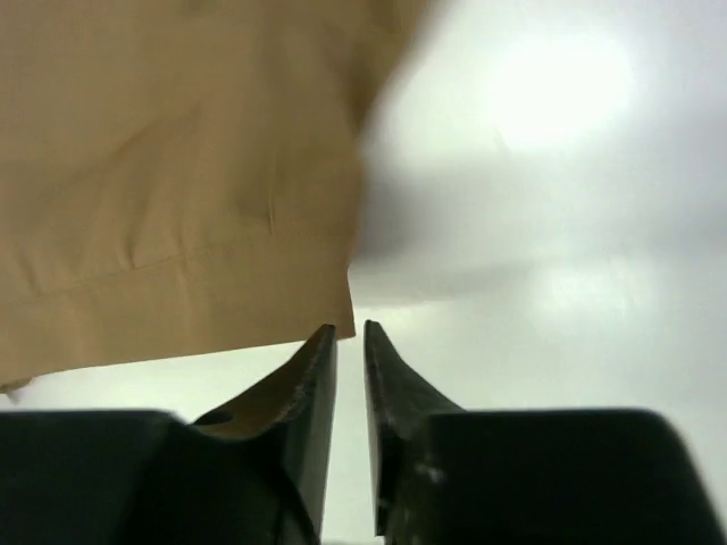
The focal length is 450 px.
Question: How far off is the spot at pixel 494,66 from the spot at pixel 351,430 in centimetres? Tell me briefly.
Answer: Roughly 21 cm in a straight line.

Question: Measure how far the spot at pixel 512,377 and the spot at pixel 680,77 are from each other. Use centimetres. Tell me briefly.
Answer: About 16 cm apart.

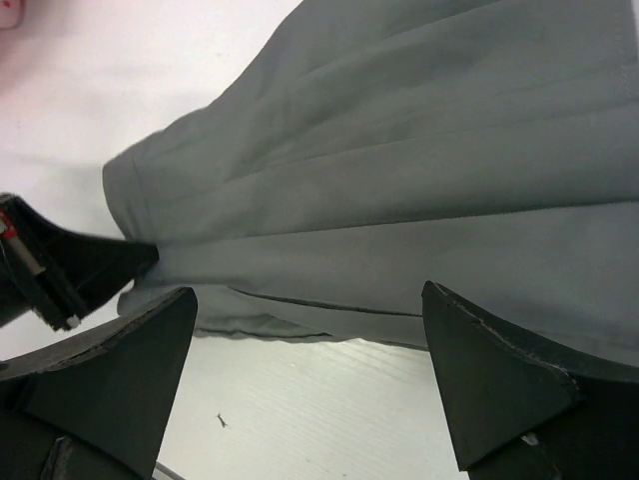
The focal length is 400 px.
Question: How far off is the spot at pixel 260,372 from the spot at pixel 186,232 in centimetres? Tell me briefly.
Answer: Roughly 13 cm in a straight line.

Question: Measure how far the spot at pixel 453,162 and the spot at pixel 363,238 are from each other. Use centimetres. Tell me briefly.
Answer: About 7 cm apart.

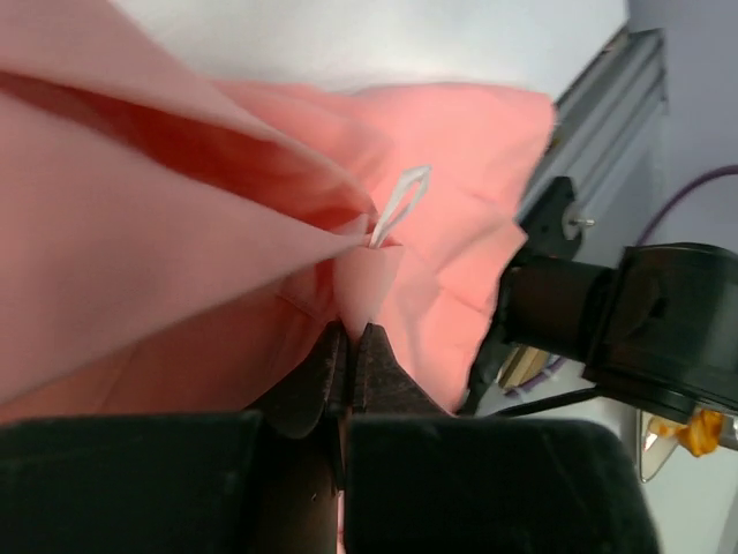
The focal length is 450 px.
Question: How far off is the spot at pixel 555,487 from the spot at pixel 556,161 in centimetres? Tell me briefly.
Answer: Roughly 35 cm in a straight line.

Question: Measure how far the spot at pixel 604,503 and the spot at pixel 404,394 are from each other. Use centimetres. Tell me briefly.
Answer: About 6 cm apart.

